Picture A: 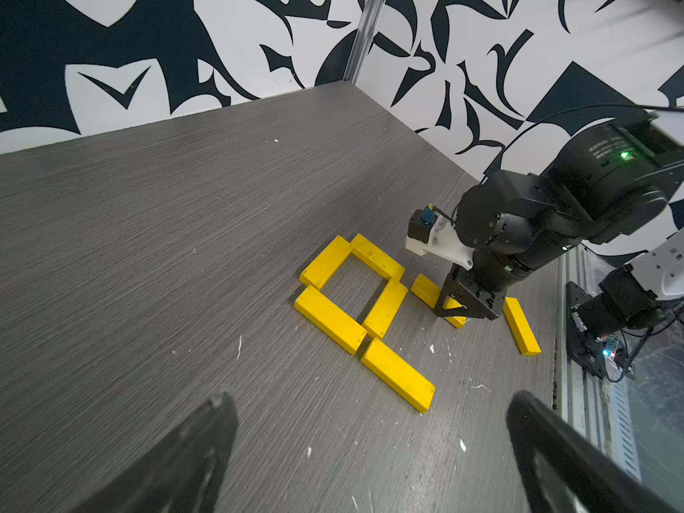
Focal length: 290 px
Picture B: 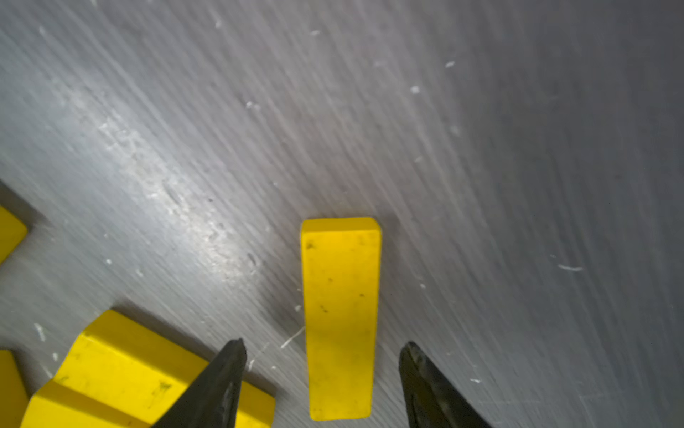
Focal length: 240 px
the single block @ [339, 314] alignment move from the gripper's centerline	0.2cm right / 1.4cm up
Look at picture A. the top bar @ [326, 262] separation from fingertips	29.4cm
